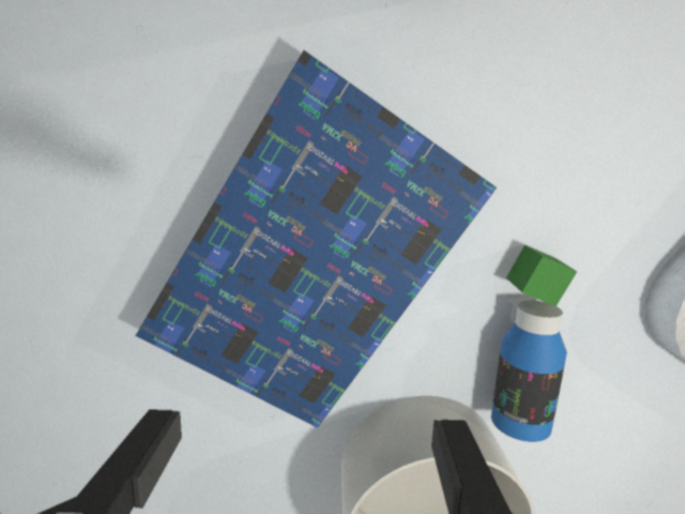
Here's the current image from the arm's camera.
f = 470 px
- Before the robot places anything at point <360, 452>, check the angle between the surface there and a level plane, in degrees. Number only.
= 88
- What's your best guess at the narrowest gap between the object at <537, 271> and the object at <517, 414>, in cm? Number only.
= 0.4
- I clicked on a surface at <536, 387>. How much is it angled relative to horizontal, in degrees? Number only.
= 12
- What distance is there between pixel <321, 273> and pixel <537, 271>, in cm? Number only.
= 14.7
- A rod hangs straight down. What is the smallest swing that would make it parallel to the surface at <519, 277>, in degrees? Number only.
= 0
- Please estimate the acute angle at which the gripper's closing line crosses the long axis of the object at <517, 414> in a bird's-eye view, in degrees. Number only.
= 90
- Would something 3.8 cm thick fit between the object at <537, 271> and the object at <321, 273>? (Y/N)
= Y
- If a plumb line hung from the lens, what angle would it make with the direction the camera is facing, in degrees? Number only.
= 19
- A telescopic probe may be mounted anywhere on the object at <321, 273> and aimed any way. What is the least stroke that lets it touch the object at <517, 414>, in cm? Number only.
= 7.0
